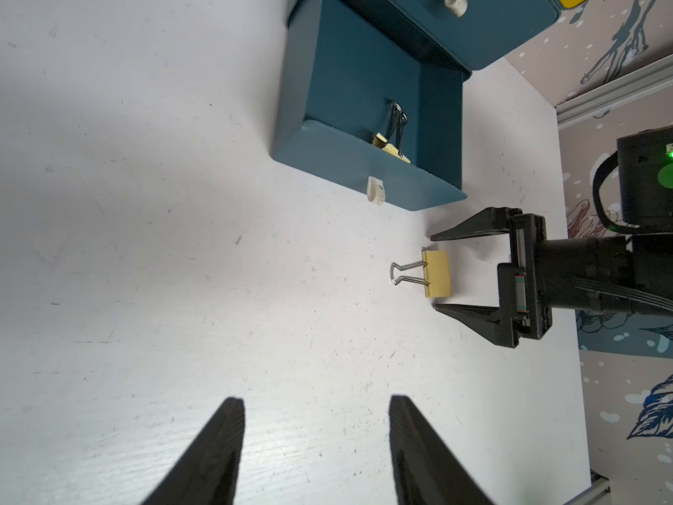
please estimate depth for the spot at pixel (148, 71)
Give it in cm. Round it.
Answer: The camera is separated from the spot at pixel (148, 71) by 19 cm.
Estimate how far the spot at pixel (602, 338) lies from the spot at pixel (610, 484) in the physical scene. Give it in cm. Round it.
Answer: The spot at pixel (602, 338) lies at a distance from the spot at pixel (610, 484) of about 25 cm.
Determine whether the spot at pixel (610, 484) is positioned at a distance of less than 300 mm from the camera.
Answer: nope
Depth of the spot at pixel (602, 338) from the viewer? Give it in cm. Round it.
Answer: The spot at pixel (602, 338) lies at roughly 62 cm from the camera.
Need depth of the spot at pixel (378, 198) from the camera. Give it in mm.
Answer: Seen from the camera, the spot at pixel (378, 198) lies at a depth of 258 mm.
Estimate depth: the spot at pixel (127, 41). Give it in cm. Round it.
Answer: The camera sees the spot at pixel (127, 41) at a depth of 19 cm.
